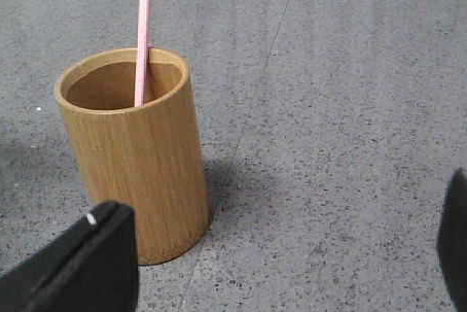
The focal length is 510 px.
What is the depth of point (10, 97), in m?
0.547
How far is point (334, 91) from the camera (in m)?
0.533
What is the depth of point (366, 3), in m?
0.713
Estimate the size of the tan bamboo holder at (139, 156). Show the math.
Real size ≈ 15.0 cm
Edge pixels: (112, 50), (177, 255)
Size in pixels = √((177 - 112)² + (255 - 50)²) = 215 px
